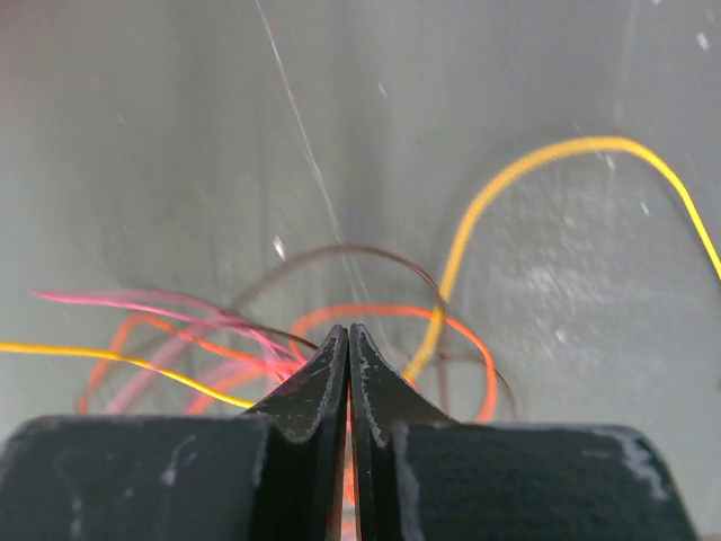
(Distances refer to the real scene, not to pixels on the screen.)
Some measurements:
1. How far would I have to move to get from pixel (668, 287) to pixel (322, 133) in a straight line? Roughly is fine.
About 14 cm.
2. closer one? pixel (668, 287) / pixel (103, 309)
That would be pixel (668, 287).
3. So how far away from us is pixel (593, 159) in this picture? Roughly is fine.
Looks like 15 cm.
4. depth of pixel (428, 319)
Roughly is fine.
17 cm from the camera.
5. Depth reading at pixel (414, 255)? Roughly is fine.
The depth is 17 cm.
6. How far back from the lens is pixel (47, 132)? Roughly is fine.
It's roughly 17 cm from the lens.
